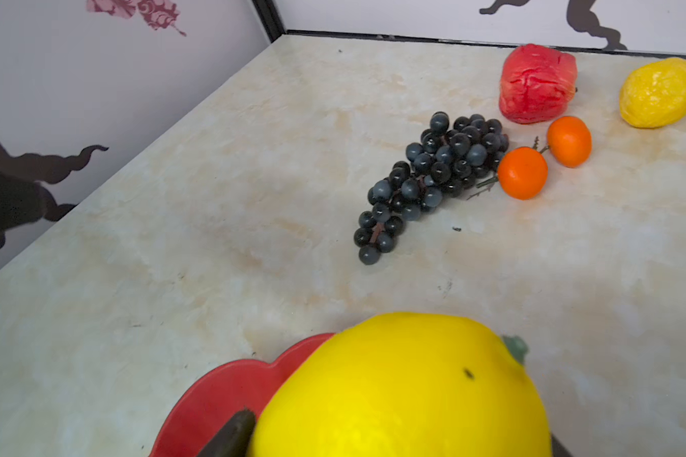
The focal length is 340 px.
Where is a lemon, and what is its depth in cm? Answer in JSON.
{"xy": [659, 92], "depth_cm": 29.6}
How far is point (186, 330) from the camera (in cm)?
32.7
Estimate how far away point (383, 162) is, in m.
0.395
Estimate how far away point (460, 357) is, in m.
0.068
